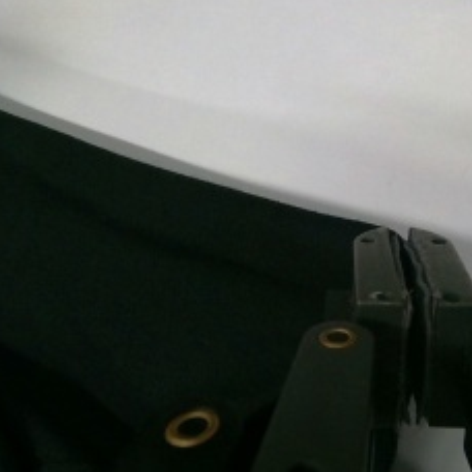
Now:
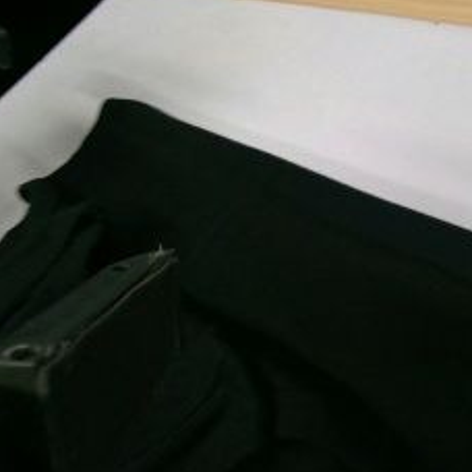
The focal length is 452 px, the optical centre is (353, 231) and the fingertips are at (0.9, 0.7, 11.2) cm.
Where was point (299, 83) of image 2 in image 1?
[134, 57]
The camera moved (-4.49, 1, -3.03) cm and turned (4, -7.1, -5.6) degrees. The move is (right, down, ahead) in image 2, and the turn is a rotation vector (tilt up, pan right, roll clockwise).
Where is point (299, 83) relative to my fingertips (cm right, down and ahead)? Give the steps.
Match in image 1: (134, 57)
Lens distortion: small
Without the rotation = (134, 57) rotated by (-4, 7.1, 5.6) degrees = (219, 83)
Shift in x = 219 - 299 = -80 px
Pixels from centre = 219 - 353 = -134 px
Depth = (focal length × move right - pixels from centre × move ahead) / shift = (452 × (-4.49) - (-134) × (-3.03)) / (-80) = (-2029.48 - 406.02) / (-80) = -2435.5 / (-80) = 30.4 cm
Right of the camera = (x - centre x) × depth / focal length = (299 - 353) × 30.4 / 452 = -3.6 cm
Down from the camera = (y - centre y) × depth / focal length = (83 - 231) × 30.4 / 452 = -10.0 cm
From the fingertips = (right, down, depth) - fingertips = (-3.6, -10.0, 30.4) - (0.9, 0.7, 11.2) = (-4.5, -10.7, 19.2) cm
Between the fingers? no
